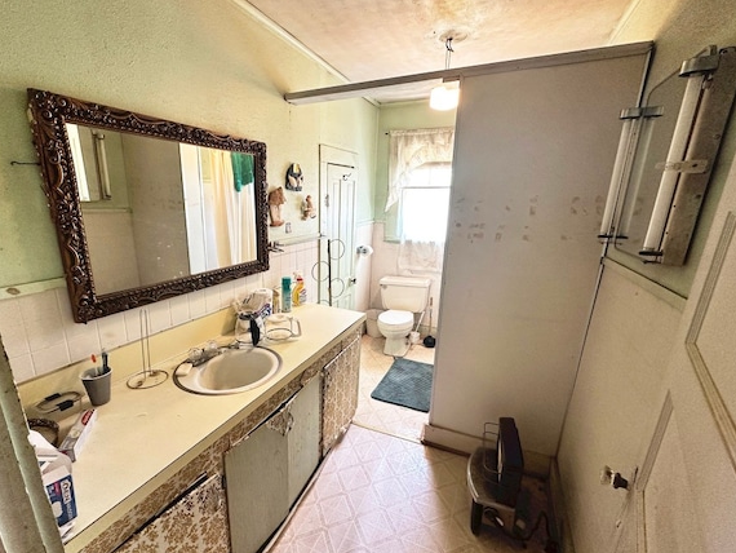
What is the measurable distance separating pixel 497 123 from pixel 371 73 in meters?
1.29

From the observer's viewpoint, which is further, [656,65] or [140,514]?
[656,65]

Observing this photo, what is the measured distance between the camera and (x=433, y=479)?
1.79 metres

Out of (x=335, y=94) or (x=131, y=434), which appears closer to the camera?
(x=131, y=434)

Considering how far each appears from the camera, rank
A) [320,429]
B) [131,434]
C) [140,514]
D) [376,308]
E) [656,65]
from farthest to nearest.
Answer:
1. [376,308]
2. [320,429]
3. [656,65]
4. [131,434]
5. [140,514]

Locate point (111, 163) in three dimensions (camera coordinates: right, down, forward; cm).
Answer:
(-90, -39, 111)

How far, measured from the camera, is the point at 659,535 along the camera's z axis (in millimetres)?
552

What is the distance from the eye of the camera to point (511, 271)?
1.71 meters

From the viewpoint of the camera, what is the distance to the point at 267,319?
174 cm

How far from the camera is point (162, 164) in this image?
1.29 metres

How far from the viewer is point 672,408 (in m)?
0.62

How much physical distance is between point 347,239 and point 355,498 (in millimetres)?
1967

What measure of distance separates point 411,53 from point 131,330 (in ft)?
7.13

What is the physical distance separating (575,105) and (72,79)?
1882 mm

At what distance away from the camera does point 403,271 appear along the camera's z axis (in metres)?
3.50

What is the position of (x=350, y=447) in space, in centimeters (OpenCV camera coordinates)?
(-11, 105, 197)

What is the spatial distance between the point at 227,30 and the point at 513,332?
6.59 feet

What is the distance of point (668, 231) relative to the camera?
2.98 ft

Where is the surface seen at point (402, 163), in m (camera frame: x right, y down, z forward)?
(0.32, -1.10, 3.26)

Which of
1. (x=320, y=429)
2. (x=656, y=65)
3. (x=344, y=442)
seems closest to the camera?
(x=656, y=65)

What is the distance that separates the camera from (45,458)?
656 mm

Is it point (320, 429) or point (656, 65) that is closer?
point (656, 65)

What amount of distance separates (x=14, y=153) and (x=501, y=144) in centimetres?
181
